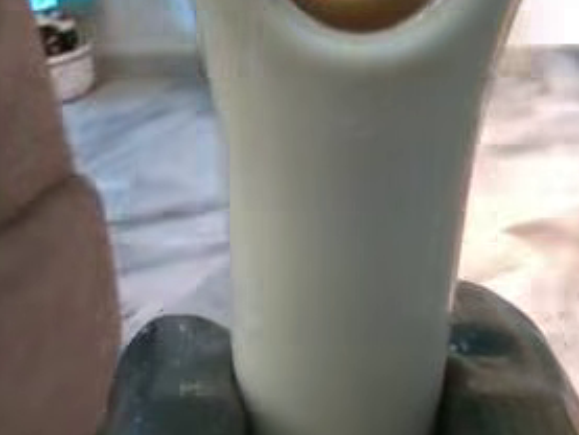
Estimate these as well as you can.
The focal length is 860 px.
Relative to the camera, the spot at pixel <276, 187> sits at a depth of 0.068 m.
The scene depth at the spot at pixel <387, 289> is 0.071 m.
The range from the camera to the spot at pixel <404, 333> is 0.074 m.
The distance between the lens and the spot at pixel <423, 95> is 0.064 m.
